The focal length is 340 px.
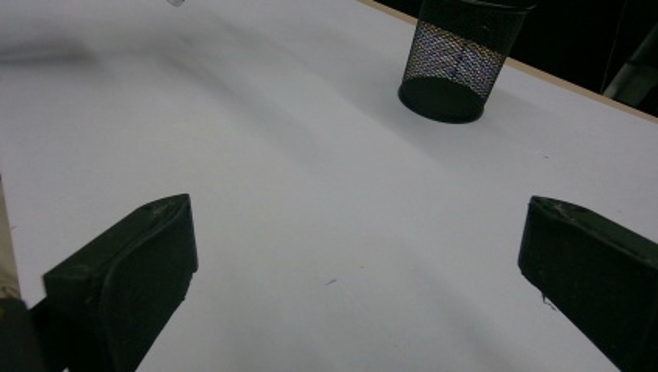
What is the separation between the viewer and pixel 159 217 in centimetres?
7.3

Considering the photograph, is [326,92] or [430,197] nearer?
[430,197]

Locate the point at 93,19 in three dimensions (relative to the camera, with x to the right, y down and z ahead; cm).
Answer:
(-28.2, -20.0, 40.3)

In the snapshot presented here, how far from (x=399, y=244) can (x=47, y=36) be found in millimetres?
421

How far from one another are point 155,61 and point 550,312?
1.252 ft

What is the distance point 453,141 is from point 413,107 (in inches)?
2.05

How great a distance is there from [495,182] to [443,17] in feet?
0.430

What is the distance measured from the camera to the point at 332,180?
22.9 cm

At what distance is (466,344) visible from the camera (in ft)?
0.503

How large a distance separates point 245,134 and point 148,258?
0.202 meters

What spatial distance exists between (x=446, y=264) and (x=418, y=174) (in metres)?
0.076

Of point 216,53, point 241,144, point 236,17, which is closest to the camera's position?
point 241,144

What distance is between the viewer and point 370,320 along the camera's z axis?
158mm

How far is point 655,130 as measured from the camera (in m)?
0.328

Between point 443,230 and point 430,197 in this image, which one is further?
point 430,197

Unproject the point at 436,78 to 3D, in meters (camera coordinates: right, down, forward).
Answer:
(0.091, -0.091, 0.284)

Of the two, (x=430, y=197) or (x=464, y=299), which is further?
(x=430, y=197)

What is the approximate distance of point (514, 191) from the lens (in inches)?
9.39

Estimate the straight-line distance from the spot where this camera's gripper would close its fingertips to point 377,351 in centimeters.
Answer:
7.6

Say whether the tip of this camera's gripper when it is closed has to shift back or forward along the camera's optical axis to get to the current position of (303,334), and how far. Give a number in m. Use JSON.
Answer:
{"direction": "forward", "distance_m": 0.038}

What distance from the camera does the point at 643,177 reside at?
0.267 m

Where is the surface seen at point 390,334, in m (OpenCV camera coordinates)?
(0.028, 0.068, 0.154)

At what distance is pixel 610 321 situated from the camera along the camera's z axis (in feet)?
0.218

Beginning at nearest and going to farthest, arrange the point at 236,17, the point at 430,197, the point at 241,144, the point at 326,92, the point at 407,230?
the point at 407,230
the point at 430,197
the point at 241,144
the point at 326,92
the point at 236,17

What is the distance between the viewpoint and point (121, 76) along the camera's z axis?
0.306m

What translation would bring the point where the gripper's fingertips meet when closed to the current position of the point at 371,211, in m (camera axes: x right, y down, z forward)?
(0.018, 0.010, 0.098)

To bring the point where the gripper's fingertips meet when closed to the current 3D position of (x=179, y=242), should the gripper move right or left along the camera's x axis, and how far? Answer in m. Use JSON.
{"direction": "left", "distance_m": 0.043}
